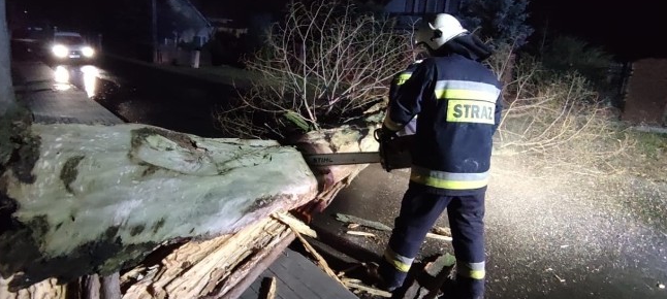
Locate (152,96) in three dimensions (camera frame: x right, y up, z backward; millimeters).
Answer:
(-4621, 1351, -11028)

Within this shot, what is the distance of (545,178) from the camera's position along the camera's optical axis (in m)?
5.92

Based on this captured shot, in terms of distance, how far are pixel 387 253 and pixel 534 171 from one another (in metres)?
3.77

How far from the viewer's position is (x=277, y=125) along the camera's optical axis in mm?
6384

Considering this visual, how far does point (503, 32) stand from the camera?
1382 centimetres

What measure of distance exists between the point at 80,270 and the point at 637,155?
8.08m

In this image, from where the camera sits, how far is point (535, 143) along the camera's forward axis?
5.89m

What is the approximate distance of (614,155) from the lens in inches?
275

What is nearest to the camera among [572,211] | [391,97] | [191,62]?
[391,97]

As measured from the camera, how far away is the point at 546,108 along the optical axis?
691cm

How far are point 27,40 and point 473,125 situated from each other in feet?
66.5

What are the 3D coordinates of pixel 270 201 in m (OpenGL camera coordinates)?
(-0.32, -0.26, -2.21)

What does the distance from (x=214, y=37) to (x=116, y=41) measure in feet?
23.2

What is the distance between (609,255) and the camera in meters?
4.04

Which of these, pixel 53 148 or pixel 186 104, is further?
pixel 186 104

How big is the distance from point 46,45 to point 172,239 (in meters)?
18.4

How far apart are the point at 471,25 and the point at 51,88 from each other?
1198cm

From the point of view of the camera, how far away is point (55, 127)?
1671 millimetres

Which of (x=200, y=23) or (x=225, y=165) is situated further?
(x=200, y=23)

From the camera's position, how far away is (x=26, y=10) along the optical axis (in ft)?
108

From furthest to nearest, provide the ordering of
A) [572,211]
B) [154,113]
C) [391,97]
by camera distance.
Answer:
[154,113] > [572,211] > [391,97]

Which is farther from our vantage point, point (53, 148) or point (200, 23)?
point (200, 23)

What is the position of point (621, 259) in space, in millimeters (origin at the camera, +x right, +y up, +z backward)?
(2466, -949, -3988)
